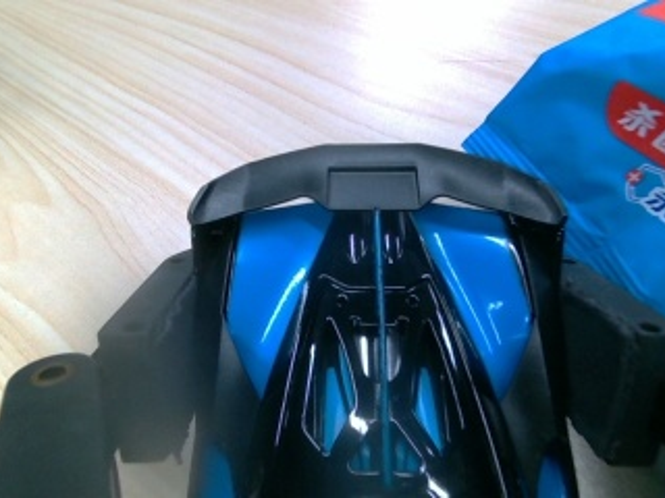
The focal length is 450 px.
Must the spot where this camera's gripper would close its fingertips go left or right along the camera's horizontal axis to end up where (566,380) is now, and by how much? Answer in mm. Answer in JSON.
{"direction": "right", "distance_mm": 33}

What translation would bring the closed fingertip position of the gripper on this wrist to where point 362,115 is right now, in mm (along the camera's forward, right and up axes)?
(61, 4, 58)

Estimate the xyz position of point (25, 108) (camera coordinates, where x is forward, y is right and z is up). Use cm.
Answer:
(19.9, -13.8, 6.3)

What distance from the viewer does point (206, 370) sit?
75 mm

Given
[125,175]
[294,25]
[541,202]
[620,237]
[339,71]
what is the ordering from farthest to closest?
[294,25] > [339,71] > [125,175] > [620,237] > [541,202]

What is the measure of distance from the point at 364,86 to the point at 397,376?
0.465ft

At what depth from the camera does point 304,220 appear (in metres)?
0.077

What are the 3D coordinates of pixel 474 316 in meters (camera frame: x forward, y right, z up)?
(0.072, 0.022, -0.011)

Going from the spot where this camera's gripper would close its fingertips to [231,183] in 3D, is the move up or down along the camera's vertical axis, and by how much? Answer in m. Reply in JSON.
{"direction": "up", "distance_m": 0.018}

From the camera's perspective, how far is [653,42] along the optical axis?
8.9 centimetres

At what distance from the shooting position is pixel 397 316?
0.241 ft

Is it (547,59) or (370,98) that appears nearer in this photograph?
(547,59)

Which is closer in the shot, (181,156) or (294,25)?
(181,156)

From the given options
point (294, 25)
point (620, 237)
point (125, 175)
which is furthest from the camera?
point (294, 25)

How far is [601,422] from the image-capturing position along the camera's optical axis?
0.070 m

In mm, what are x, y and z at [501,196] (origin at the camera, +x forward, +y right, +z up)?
(76, 28, 9)

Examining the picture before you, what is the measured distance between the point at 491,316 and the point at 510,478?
0.078 feet

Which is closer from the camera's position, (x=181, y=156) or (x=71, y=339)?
(x=71, y=339)

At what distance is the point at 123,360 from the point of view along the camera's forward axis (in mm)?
65

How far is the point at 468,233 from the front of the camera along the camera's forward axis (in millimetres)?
75

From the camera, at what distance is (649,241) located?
0.093 meters

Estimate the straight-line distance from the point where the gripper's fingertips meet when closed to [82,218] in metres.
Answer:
0.108

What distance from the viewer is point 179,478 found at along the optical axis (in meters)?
0.094

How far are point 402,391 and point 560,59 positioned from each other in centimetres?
8.2

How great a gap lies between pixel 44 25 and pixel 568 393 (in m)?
0.295
